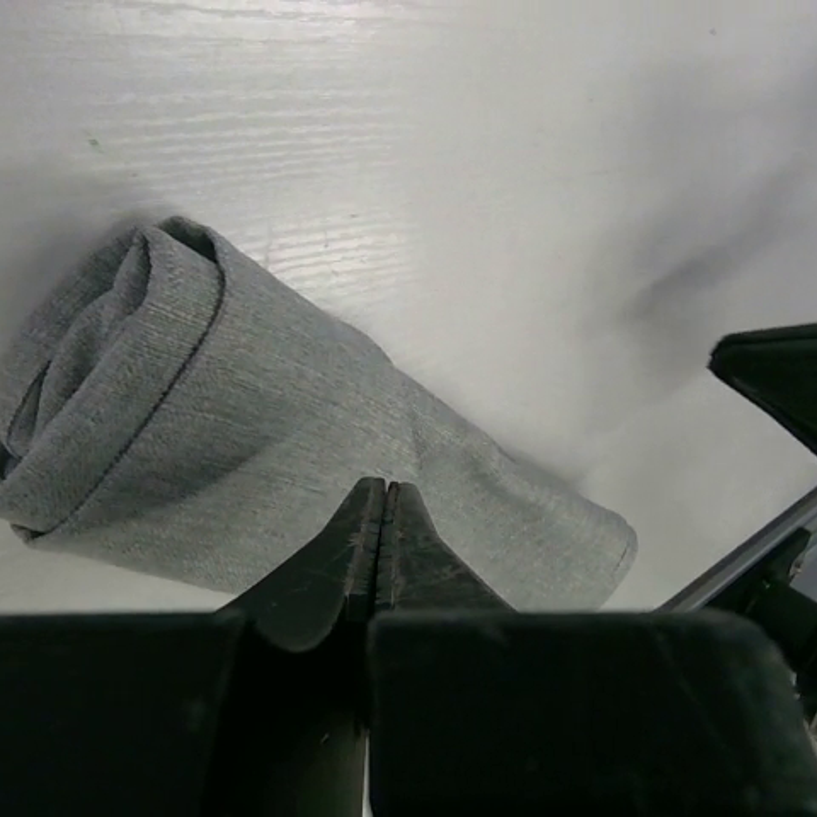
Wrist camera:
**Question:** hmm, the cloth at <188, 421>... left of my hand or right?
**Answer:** Going by the photo, left.

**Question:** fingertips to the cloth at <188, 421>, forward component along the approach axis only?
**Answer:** Roughly 0.014 meters.

